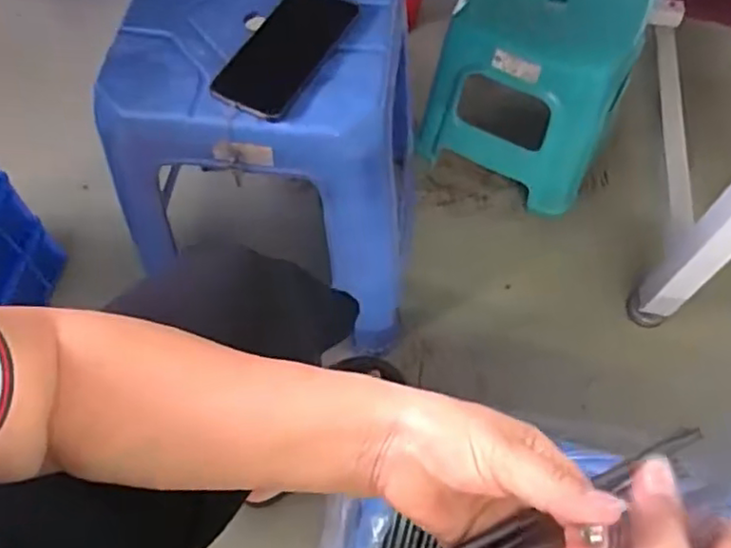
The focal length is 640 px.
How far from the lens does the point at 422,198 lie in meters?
1.030

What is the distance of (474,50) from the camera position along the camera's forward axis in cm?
84.3

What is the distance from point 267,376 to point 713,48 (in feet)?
3.392

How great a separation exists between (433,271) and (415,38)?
54.5cm

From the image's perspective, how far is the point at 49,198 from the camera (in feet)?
3.370

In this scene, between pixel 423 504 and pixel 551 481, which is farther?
pixel 423 504

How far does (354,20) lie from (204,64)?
15.0cm

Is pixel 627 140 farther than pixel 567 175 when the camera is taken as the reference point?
Yes

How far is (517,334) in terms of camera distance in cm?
97.6

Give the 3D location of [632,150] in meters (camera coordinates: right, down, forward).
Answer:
(0.437, -0.204, 1.053)

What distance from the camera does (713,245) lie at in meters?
0.743

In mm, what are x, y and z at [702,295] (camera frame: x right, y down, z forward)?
(500, 31, 970)

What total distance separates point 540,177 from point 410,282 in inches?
10.10

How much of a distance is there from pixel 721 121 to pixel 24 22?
55.18 inches

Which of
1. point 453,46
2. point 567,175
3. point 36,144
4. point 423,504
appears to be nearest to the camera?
point 423,504

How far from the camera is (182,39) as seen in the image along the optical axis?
1.978ft

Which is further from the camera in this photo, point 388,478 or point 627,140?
point 627,140

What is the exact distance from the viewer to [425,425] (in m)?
0.338

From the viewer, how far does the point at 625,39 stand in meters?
0.836

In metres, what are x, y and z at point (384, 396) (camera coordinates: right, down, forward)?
(0.010, 0.066, 0.350)

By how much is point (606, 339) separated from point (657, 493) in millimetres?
707

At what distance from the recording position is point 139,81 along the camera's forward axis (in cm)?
58.3

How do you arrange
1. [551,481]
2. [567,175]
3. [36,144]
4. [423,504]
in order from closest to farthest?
[551,481] < [423,504] < [567,175] < [36,144]
